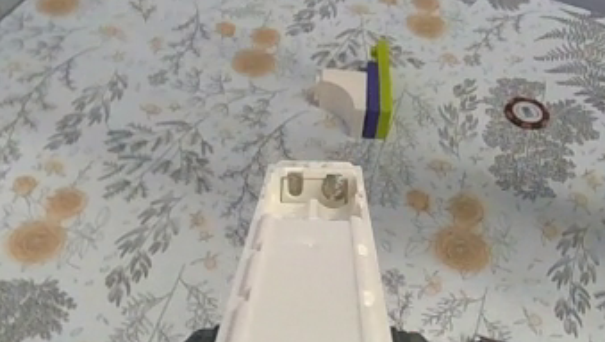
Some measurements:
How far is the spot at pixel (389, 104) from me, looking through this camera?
25.4 inches
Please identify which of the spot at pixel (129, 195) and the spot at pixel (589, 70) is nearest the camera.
the spot at pixel (129, 195)
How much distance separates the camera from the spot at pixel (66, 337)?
19.9 inches
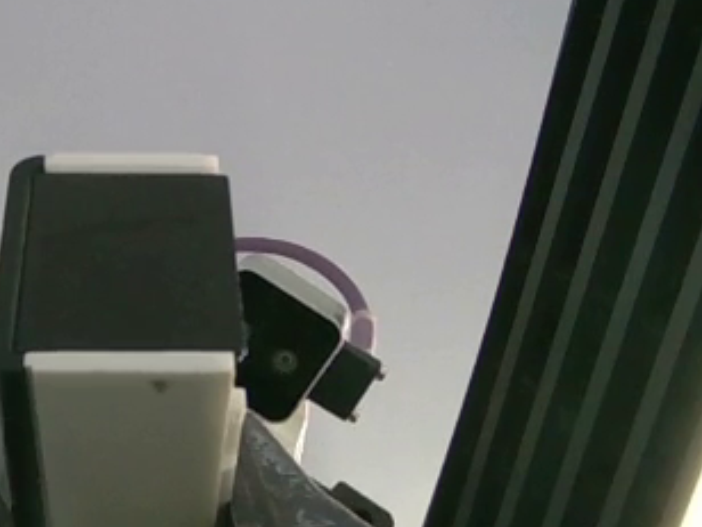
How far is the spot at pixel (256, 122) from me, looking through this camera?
31.6 inches
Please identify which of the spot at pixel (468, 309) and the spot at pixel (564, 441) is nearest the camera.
the spot at pixel (468, 309)
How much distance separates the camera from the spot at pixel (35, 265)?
3.5 inches
